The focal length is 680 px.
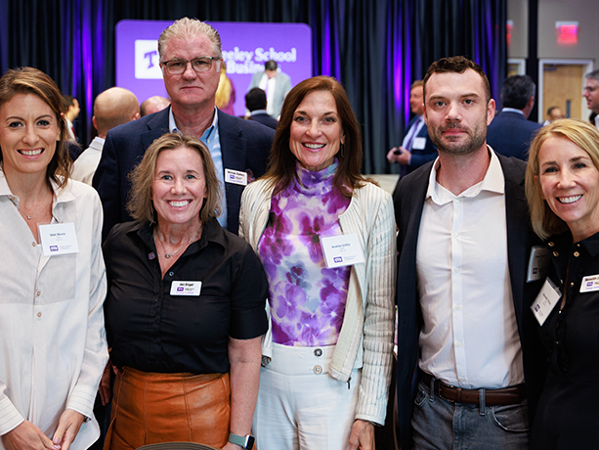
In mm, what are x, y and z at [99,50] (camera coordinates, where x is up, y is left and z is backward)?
(2627, 3012, -10002)

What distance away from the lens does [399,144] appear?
1131 centimetres

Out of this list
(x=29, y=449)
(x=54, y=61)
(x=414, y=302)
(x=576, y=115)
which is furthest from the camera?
(x=576, y=115)

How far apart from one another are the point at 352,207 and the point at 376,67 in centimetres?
924

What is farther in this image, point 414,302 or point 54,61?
point 54,61

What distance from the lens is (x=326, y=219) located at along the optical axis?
2.28m

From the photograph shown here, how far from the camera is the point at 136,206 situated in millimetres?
2206

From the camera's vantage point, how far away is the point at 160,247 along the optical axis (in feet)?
7.13

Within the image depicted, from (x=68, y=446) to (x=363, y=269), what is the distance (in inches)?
42.1

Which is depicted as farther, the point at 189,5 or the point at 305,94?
the point at 189,5

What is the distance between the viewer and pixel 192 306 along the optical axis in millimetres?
2084

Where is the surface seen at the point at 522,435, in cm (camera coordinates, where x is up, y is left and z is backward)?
(-65, -68, -216)

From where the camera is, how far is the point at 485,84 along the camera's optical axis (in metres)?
2.27

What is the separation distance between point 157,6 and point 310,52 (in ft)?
8.07

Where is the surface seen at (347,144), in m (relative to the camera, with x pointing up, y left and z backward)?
(0.28, -0.16, -2.35)

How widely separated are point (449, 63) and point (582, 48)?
10.3 m

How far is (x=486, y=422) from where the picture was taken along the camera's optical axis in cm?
215

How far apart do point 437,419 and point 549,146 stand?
91 cm

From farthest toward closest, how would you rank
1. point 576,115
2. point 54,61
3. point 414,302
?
point 576,115
point 54,61
point 414,302

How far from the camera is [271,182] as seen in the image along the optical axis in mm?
2381

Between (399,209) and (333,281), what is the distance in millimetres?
383

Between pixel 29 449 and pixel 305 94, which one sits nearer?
pixel 29 449

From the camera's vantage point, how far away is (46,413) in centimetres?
199
